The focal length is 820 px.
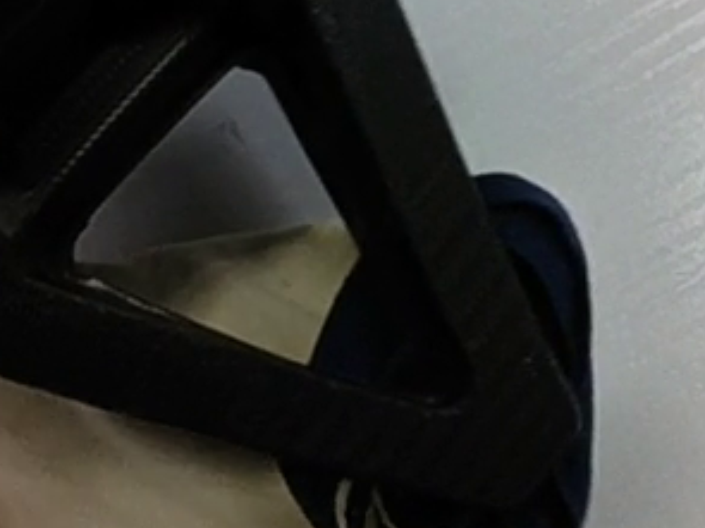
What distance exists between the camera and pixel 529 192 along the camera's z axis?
10.7cm

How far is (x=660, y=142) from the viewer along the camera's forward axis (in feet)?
0.345

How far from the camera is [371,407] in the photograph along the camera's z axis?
0.266 ft

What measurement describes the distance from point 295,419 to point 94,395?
0.020 meters

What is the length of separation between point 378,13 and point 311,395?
0.122 feet

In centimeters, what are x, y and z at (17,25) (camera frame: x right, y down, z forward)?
(-2.8, -1.9, 6.2)

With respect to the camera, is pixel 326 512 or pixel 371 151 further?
pixel 326 512

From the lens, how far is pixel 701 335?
0.100m

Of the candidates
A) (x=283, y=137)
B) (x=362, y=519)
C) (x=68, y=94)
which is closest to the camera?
(x=68, y=94)

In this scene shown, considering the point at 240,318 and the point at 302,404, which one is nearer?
the point at 302,404

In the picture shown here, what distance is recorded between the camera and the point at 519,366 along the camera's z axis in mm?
86

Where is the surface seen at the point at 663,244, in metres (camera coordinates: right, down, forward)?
(0.041, -0.002, 0.103)

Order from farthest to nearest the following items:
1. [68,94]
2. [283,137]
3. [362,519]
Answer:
1. [283,137]
2. [362,519]
3. [68,94]

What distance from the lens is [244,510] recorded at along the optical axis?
0.116 m

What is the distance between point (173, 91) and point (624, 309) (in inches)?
2.57

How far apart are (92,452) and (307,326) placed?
0.043 metres

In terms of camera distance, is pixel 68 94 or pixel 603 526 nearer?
pixel 68 94

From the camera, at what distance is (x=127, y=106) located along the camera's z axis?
7.2cm

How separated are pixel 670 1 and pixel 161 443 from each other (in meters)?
0.099

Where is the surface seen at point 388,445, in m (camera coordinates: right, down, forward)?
(0.003, 0.019, 0.082)

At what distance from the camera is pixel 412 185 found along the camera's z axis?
3.07 inches

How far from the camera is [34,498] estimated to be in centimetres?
12.3

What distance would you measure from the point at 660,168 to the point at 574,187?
0.040 feet
